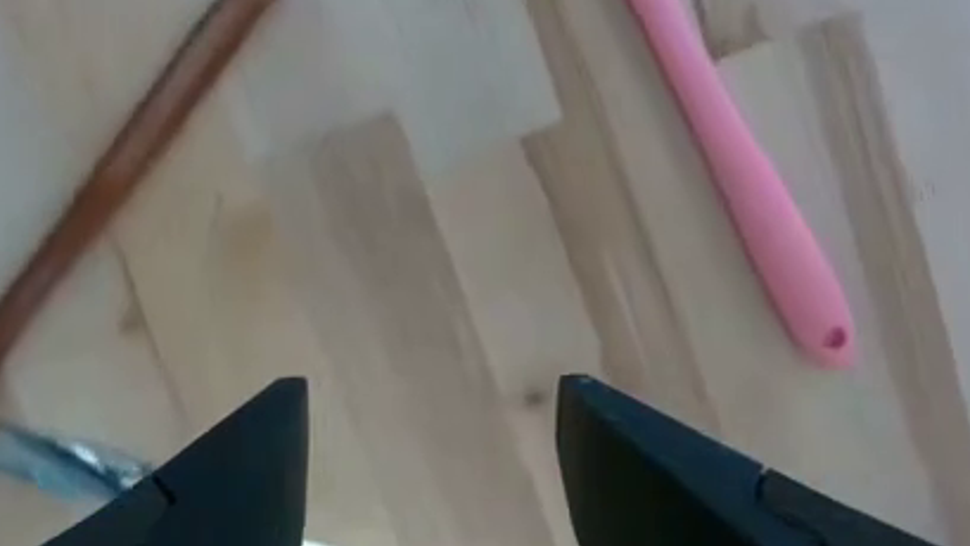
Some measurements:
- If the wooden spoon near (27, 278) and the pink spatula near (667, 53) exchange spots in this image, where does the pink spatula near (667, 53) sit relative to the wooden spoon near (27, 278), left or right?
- Left.
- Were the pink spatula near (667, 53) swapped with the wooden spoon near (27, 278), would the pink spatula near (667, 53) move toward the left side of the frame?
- Yes.
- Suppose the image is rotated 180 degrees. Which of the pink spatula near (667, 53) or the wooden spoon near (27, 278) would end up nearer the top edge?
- The wooden spoon.
